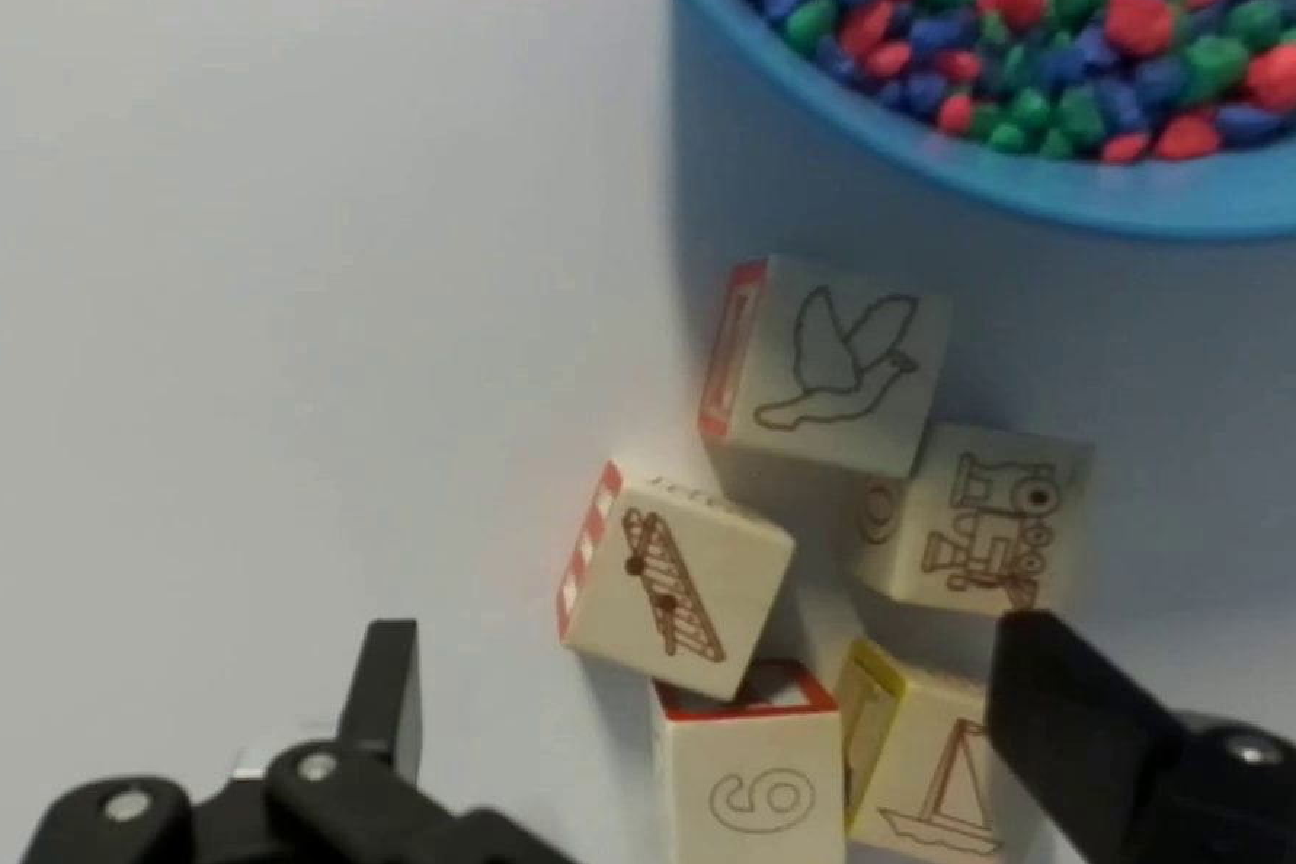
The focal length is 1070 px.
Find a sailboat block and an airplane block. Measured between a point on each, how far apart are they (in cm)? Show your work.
Sailboat block: at (947, 778), depth ≈ 17.9 cm
Airplane block: at (678, 576), depth ≈ 17.3 cm
Difference in the image plane ≈ 5.8 cm
Depth difference = 17.9 - 17.3 = 0.6 cm
Total distance = √(difference in the image plane² + depth difference²) = √(5.8² + 0.6²) = 5.8 cm
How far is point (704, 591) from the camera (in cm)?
17.3
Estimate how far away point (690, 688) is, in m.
0.178
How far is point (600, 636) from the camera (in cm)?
17.5
